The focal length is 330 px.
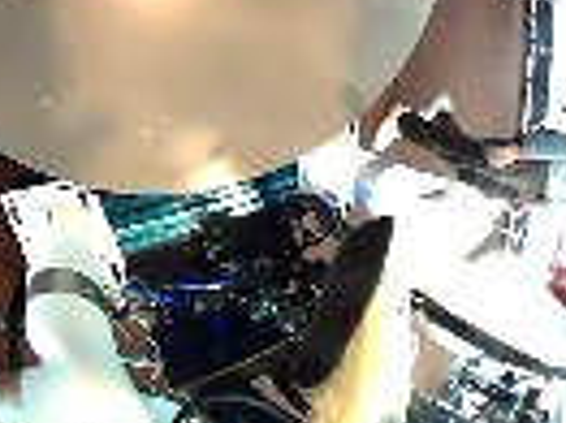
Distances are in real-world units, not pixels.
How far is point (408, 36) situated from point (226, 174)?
1.253 ft

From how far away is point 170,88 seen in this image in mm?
364

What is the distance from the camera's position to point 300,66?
16.69 inches

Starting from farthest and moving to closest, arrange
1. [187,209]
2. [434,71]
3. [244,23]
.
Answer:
[434,71] → [187,209] → [244,23]

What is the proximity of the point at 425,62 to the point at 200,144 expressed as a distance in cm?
159.8

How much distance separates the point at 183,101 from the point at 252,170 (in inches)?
5.34

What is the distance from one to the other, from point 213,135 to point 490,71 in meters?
2.419

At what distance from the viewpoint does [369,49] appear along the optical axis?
46.2cm

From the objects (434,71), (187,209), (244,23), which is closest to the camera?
(244,23)

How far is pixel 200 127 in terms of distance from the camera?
405 millimetres

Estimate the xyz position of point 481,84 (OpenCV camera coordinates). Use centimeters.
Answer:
(142.9, -82.9, 196.7)

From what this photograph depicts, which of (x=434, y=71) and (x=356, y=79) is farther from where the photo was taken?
(x=434, y=71)

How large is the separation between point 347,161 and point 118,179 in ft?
1.080

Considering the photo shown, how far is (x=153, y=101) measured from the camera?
14.29 inches

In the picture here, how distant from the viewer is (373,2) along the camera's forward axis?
0.423 m

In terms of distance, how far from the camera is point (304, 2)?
0.377 m

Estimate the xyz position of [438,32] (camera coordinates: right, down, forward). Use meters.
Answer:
(0.864, -0.964, 1.509)

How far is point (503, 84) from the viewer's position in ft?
7.100

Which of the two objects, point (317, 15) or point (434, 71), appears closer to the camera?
point (317, 15)

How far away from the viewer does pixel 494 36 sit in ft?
6.036

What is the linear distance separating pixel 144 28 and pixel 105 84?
73 mm

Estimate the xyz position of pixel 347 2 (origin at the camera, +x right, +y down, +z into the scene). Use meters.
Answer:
(0.084, -0.298, 0.404)
